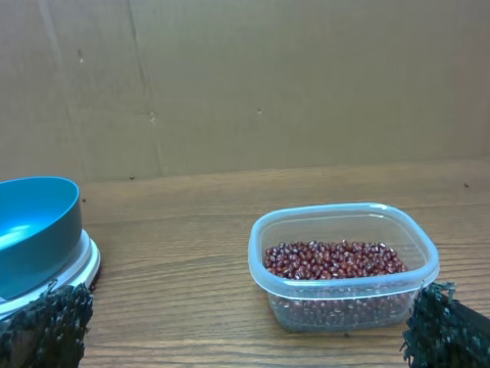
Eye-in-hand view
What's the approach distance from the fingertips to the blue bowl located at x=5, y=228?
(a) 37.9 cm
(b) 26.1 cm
b
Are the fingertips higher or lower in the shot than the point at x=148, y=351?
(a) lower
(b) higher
b
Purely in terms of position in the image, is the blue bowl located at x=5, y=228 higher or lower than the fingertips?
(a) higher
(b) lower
a
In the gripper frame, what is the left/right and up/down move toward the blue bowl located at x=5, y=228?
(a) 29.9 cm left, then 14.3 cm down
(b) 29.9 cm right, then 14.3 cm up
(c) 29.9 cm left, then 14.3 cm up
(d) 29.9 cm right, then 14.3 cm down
a
